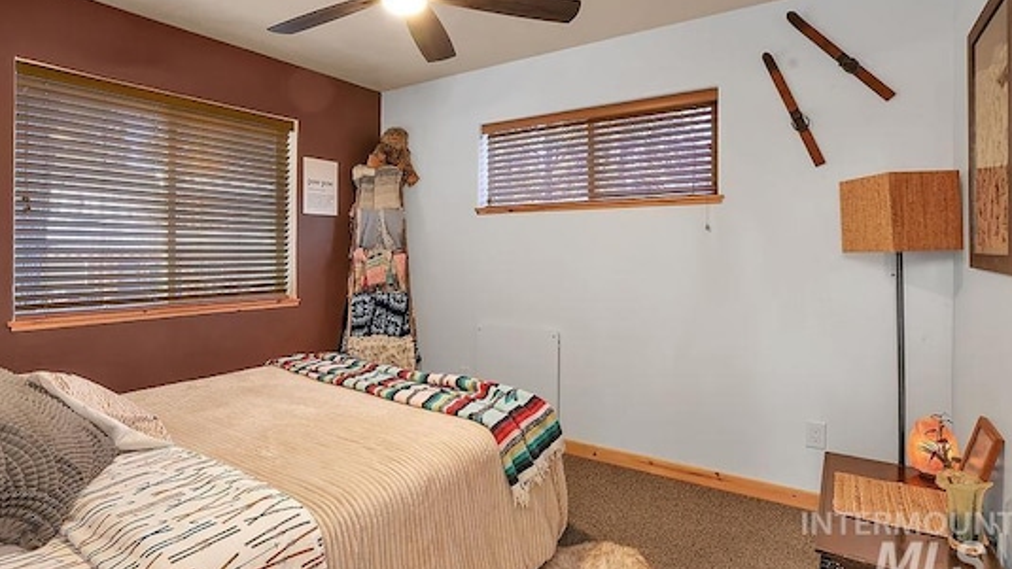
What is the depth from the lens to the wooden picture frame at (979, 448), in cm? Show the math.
Edge pixels: (991, 421), (969, 474)
True span parallel to the image plane ≈ 16.3 cm
Apparent span = √((991 - 969)² + (474 - 421)²) = 57 px
Focal length ≈ 560 px
Depth = focal length · true span / apparent span = 560 · 16.3 / 57 = 160.1 cm
